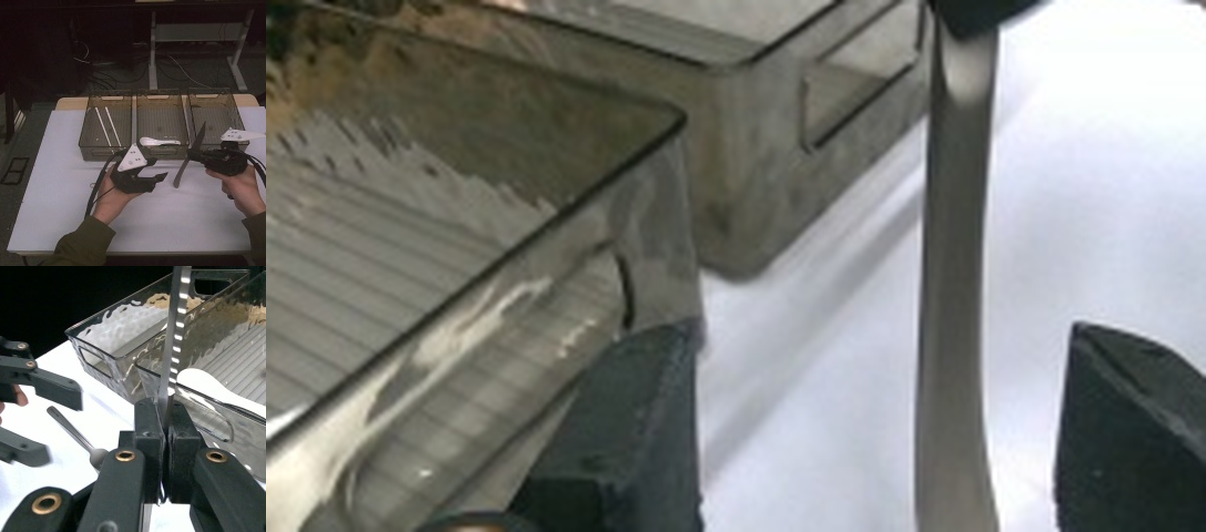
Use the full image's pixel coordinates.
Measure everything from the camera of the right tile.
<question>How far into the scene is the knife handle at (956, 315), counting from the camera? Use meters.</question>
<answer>around 0.161 m</answer>
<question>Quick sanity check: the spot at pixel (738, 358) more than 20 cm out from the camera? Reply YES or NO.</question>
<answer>YES</answer>
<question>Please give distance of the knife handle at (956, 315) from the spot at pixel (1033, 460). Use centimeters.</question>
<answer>around 9.0 cm</answer>
